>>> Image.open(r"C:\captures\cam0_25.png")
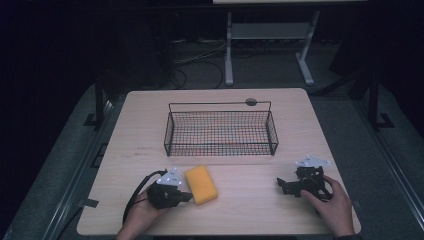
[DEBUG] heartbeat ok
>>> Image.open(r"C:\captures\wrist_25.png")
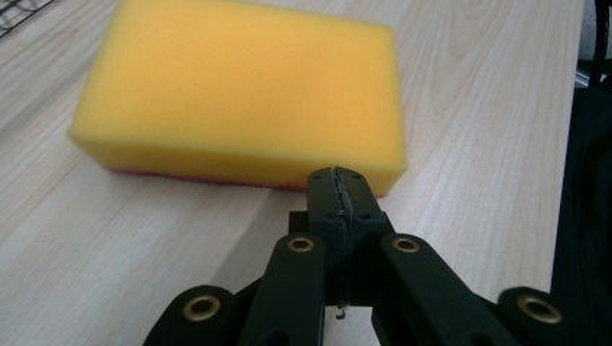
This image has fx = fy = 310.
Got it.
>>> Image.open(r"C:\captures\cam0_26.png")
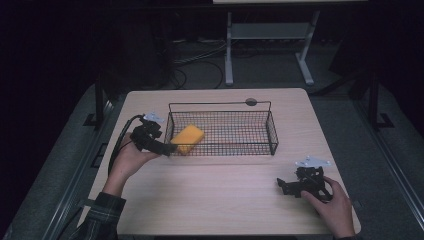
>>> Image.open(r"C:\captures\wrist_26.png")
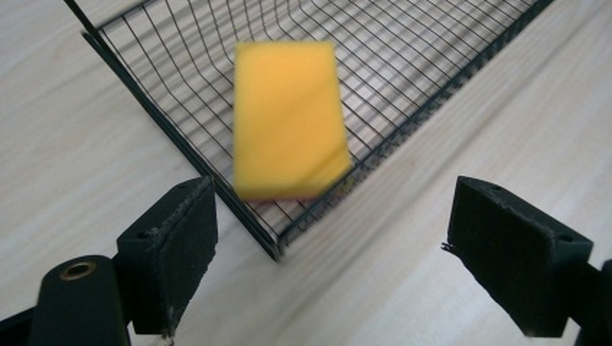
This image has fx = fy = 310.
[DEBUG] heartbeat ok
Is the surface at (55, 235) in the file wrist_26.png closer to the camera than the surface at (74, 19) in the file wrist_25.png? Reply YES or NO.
NO
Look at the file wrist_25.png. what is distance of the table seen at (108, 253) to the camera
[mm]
111 millimeters
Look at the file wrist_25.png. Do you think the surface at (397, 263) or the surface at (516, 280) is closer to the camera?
the surface at (397, 263)
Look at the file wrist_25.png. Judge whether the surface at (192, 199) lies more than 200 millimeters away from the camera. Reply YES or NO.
NO
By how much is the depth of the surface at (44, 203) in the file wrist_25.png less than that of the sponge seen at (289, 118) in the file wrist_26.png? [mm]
81 millimeters
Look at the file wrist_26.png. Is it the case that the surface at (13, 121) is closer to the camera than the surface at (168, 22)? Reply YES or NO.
YES
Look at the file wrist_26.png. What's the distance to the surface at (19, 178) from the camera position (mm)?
211 millimeters
